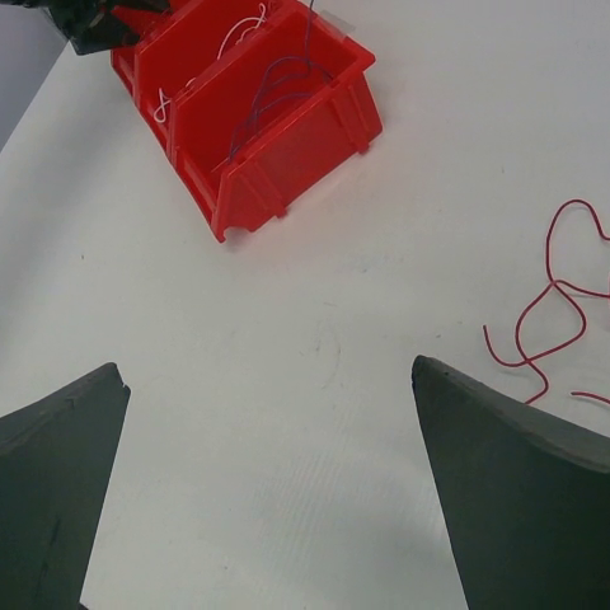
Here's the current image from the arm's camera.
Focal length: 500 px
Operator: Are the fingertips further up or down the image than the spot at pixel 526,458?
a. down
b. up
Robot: b. up
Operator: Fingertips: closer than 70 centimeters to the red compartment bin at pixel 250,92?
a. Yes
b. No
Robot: a. Yes
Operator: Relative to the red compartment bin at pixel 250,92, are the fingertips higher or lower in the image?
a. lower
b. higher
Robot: a. lower
